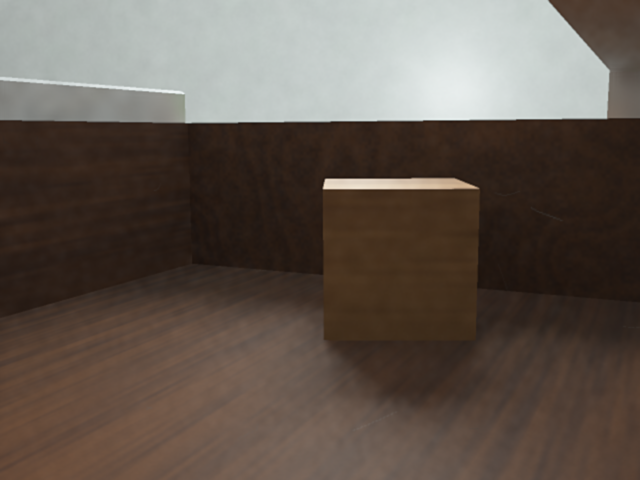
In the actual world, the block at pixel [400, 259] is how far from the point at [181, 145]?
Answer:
129 millimeters
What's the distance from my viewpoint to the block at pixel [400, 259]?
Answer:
178 millimeters
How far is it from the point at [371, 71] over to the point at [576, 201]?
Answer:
2492 millimeters
